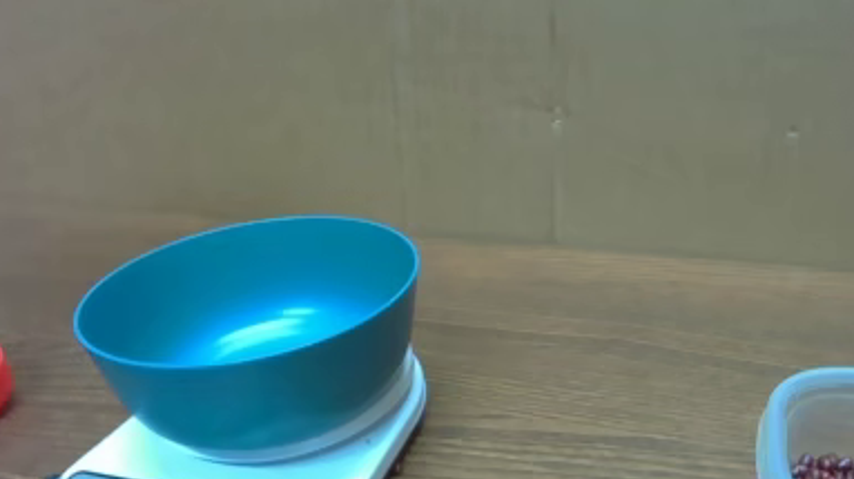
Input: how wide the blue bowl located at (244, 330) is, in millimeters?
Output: 137 millimeters
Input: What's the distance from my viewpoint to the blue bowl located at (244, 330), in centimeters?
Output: 43 centimeters
